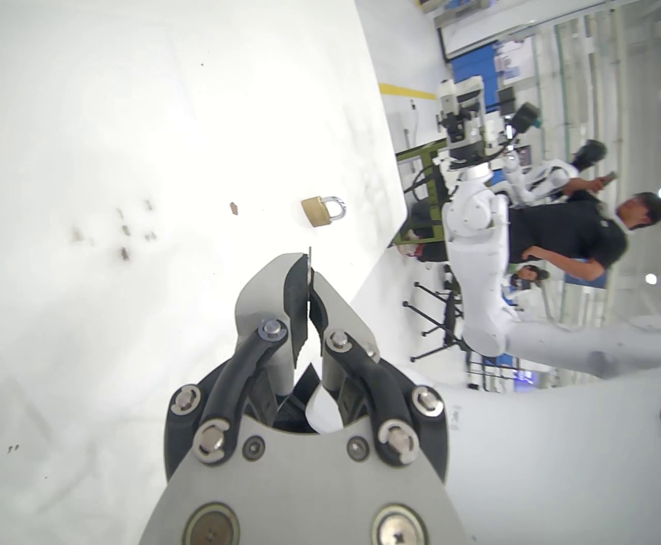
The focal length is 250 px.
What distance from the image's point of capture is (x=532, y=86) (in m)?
3.85

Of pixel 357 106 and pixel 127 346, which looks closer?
pixel 127 346

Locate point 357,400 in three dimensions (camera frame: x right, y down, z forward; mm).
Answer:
(14, 40, 78)

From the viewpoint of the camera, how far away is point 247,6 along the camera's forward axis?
0.945ft

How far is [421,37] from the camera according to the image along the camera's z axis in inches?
134.19

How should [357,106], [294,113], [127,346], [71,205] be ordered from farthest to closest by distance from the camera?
1. [357,106]
2. [294,113]
3. [127,346]
4. [71,205]

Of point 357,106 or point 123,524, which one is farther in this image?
point 357,106

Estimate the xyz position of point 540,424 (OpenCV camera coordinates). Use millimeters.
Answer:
(283, 185, 283)

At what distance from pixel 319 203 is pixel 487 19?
621.7 cm

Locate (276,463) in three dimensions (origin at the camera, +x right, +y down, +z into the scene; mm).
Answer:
(-8, 44, 56)

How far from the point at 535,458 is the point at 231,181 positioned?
0.47 meters

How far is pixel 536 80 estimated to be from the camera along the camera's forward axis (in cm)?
377.0

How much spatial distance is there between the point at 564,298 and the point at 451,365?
237.2cm

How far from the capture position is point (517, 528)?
8.96 inches

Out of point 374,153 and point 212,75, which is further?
point 374,153

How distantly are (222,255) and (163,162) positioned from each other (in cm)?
9.9

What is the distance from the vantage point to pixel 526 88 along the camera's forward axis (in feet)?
12.78

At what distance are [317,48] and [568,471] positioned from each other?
67.5 cm

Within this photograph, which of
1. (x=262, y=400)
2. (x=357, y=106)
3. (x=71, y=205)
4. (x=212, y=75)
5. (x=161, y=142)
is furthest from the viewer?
(x=357, y=106)

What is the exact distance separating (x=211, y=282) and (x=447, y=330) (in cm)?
270.7

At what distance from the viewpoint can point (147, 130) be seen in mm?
204

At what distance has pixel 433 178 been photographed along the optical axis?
159.8cm

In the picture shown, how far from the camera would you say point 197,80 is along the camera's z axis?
0.24 meters
